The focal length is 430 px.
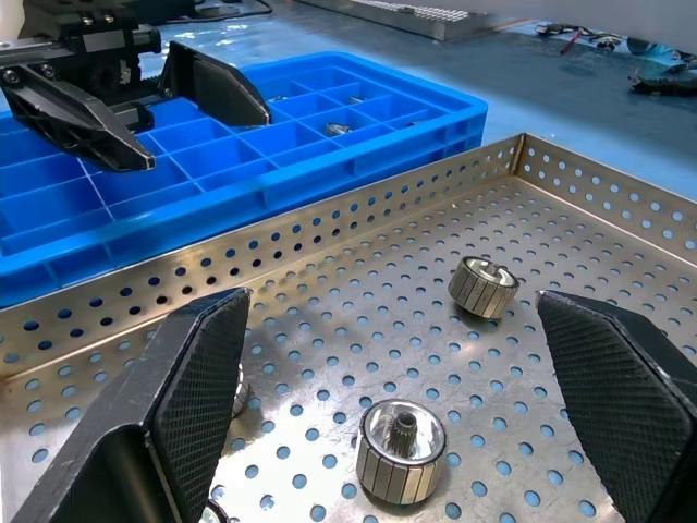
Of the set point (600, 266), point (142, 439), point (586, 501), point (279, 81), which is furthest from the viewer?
point (279, 81)

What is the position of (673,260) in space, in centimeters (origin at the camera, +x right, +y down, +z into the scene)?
(23.3, -0.4, 29.4)

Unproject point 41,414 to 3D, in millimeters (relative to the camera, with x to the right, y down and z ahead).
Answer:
(-146, 73, 208)

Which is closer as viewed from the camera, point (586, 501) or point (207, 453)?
point (207, 453)

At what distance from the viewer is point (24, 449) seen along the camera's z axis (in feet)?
0.637

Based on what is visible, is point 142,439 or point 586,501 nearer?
point 142,439

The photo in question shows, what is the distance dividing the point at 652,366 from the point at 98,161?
187 mm

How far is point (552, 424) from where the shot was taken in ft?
0.666

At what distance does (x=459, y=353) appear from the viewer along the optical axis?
23.7 cm

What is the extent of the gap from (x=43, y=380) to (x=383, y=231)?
0.756 ft

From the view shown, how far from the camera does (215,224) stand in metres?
0.255

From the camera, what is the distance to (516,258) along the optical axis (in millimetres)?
300

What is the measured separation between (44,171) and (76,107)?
21.1cm

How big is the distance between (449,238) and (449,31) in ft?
2.224

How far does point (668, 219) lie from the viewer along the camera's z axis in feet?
0.977

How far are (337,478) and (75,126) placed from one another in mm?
177

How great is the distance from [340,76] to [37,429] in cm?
43.8

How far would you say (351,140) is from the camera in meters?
0.365

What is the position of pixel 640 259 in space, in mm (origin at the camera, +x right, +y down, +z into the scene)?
(211, -5, 296)

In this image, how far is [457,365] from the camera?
0.231 meters

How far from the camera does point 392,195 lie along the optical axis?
31.6 cm

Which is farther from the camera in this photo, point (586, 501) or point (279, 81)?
point (279, 81)

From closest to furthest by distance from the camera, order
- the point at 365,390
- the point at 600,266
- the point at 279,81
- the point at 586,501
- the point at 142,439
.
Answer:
the point at 142,439
the point at 586,501
the point at 365,390
the point at 600,266
the point at 279,81
